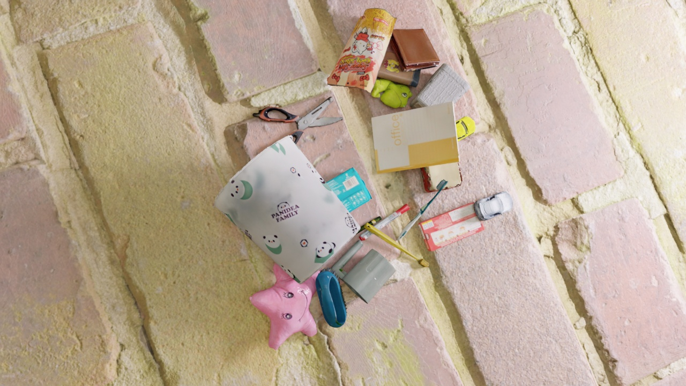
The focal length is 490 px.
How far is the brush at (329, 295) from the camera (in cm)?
112.7
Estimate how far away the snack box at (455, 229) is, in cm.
122.5
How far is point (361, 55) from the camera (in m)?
1.171
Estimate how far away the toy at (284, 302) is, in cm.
112.1
